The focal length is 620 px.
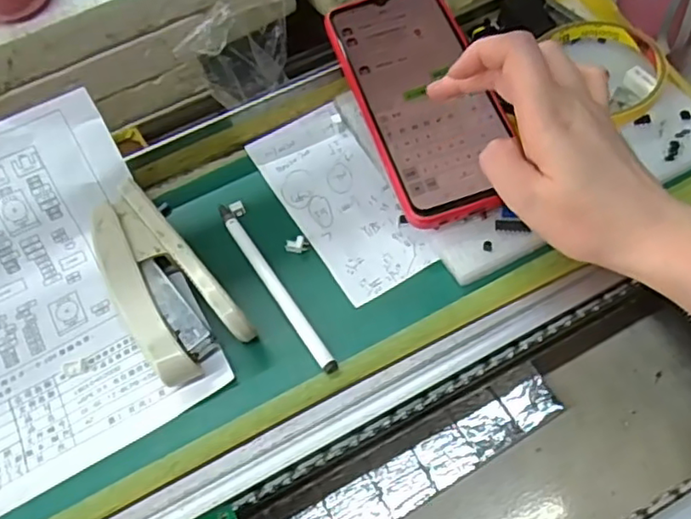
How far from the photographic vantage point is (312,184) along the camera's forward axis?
1.265 ft

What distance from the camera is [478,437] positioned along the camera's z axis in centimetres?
40.0

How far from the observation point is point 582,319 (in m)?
0.340

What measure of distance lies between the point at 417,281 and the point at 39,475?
213mm

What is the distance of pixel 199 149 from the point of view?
1.285ft

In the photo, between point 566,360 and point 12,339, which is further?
point 566,360

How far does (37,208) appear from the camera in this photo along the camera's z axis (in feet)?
1.182

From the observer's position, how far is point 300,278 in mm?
349

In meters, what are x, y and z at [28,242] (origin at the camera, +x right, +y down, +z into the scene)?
(-0.183, -0.010, 0.363)

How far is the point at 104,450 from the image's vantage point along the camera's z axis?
31.0 centimetres

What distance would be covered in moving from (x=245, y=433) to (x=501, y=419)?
0.598 feet

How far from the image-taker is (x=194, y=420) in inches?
12.51

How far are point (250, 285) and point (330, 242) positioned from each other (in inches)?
2.05

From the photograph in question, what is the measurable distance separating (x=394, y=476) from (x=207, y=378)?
0.146m

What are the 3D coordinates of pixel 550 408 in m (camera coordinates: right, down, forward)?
(0.133, 0.097, 0.399)

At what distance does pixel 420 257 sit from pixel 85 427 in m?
0.197

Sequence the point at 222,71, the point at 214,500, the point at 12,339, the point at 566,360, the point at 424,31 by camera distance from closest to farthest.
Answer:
the point at 214,500 → the point at 12,339 → the point at 424,31 → the point at 566,360 → the point at 222,71

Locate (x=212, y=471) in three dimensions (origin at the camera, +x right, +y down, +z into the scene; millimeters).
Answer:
(-64, 102, 300)

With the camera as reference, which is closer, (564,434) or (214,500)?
(214,500)

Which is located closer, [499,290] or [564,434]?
[499,290]

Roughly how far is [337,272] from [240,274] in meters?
0.055

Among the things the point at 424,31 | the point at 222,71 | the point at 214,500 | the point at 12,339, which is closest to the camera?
the point at 214,500

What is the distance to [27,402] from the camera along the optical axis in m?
0.328
